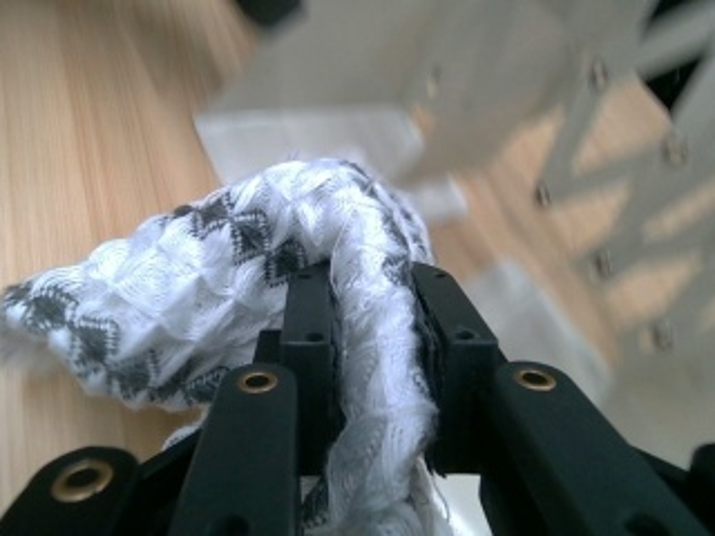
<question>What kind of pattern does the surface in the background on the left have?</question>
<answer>It has a light wood-grain pattern with streaks running along it.</answer>
<question>How big is the depth gap between the spot at pixel (x=515, y=237) and the spot at pixel (x=316, y=190) in cm? Return JSON.</question>
<answer>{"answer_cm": 18.8}</answer>
<question>Distance to the spot at pixel (x=157, y=36) exceeds distance to the spot at pixel (x=7, y=184) by how much in cm? Return JSON.</question>
<answer>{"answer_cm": 7.8}</answer>
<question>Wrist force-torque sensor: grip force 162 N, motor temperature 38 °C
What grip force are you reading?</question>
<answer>162 N</answer>
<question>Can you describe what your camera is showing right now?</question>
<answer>A black gripper is in the foreground with a white and dark grey patterned cloth between its jaws, above a light wood-grain surface with blurry pale grey structures behind.</answer>
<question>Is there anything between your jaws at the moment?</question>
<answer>Yes, I have a bunched piece of fabric between my jaws.</answer>
<question>If I'm looking through this camera, how far away is the cloth at (x=191, y=291) in cm? Return JSON.</question>
<answer>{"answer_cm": 10.5}</answer>
<question>The spot at pixel (x=16, y=193) closer than 32 cm to the lens? Return JSON.</question>
<answer>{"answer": true}</answer>
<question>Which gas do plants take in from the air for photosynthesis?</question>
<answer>Carbon dioxide</answer>
